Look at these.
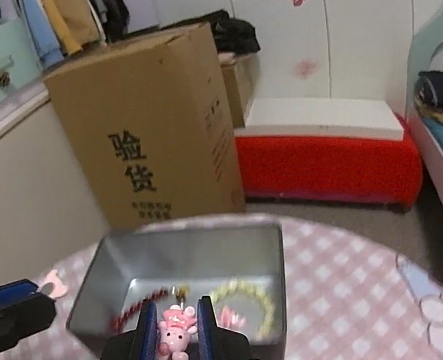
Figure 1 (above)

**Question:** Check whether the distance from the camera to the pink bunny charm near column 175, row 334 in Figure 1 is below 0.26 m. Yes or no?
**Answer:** yes

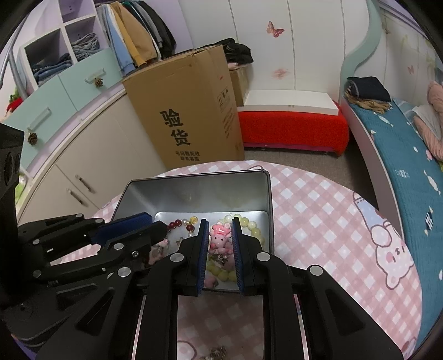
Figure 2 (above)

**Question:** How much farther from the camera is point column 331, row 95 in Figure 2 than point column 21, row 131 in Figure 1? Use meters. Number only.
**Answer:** 0.245

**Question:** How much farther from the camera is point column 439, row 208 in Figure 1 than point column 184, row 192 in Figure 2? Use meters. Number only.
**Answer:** 1.050

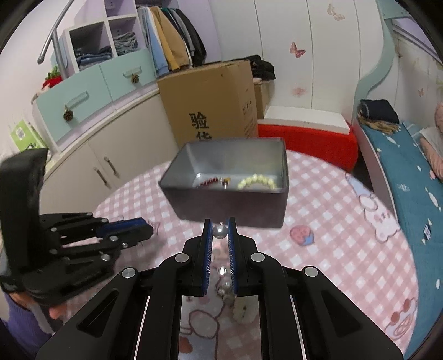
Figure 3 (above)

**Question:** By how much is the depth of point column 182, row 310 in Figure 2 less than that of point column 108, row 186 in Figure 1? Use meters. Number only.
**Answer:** 0.883

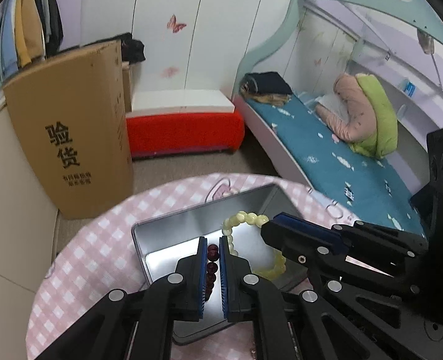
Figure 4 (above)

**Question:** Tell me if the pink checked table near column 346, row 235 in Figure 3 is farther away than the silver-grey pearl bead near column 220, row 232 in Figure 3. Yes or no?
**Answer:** yes

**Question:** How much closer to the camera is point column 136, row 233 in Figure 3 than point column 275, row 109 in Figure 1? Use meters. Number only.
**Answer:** 1.188

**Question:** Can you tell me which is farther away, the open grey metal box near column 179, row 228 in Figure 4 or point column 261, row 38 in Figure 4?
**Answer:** point column 261, row 38 in Figure 4

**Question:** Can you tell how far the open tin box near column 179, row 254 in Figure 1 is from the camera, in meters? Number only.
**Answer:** 0.251

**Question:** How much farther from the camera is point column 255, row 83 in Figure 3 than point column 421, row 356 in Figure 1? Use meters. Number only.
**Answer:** 0.797

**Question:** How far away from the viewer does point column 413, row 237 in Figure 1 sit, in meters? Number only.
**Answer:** 1.123

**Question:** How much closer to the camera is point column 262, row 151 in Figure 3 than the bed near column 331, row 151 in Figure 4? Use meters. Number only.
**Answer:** 0.780

